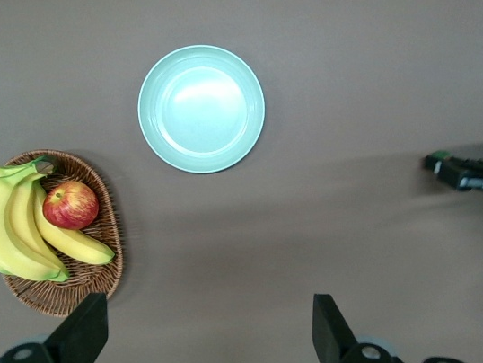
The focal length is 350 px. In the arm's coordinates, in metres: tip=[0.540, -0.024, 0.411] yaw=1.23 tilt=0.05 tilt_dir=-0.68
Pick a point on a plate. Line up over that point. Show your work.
Plate: pixel (201, 100)
Going straight down, the gripper lands at: (231, 172)
Offset right in the image ~ -0.046 m
Offset up in the image ~ 0.118 m
Image right, in the arm's axes = (cos(yaw), sin(yaw)) = (cos(1.23), sin(1.23)) = (0.334, 0.942)
Image up, in the arm's axes = (-sin(yaw), cos(yaw)) = (-0.942, 0.334)
Move = offset right * image right + offset up * image up = -0.046 * (0.334, 0.942) + 0.118 * (-0.942, 0.334) = (-0.127, -0.004) m
Target = tip + move = (0.540, -0.024) + (-0.127, -0.004) = (0.413, -0.028) m
Distance to move = sqrt((-0.127)**2 + (-0.004)**2) = 0.127 m
Lined up before the move (within 0.02 m)? 0.127 >= 0.02, so no
